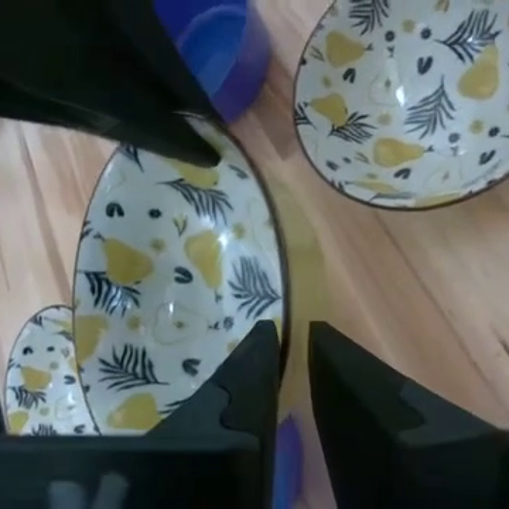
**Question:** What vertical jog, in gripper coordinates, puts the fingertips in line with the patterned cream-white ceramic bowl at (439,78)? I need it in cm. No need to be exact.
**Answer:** Move the gripper 6 cm up.

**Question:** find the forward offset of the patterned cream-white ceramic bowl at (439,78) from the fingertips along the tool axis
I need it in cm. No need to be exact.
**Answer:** Approximately 16 cm.

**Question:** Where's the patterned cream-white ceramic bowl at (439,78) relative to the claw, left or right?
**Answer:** The answer is right.

